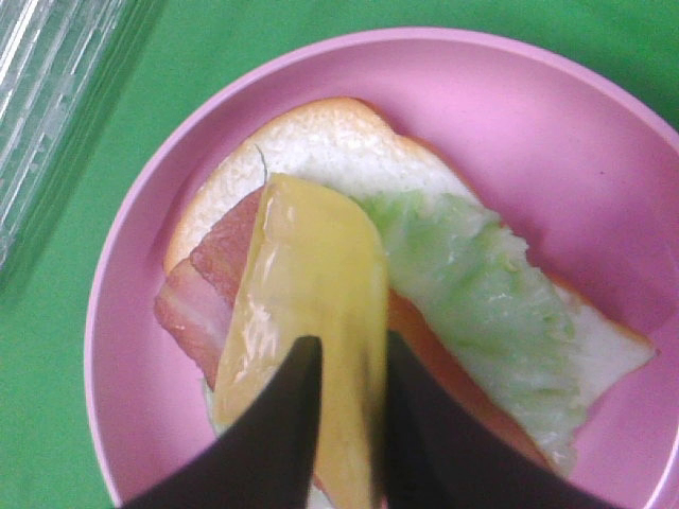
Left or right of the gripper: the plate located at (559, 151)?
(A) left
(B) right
B
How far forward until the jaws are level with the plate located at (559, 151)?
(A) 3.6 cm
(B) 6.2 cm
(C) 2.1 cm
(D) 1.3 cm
B
